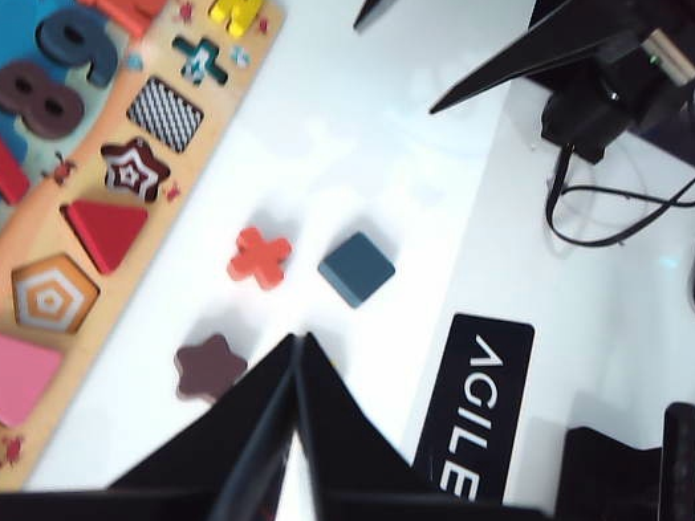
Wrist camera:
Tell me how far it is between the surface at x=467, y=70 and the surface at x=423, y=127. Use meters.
I'd say 0.075 m.
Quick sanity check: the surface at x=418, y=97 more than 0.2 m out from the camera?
Yep
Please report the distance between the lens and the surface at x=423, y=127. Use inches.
Somewhere near 16.5 in.
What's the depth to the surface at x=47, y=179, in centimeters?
Estimated at 26.6 cm.
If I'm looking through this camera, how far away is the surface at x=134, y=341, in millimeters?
I'd say 291 mm.
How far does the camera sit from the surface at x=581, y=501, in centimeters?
About 37.1 cm from the camera.
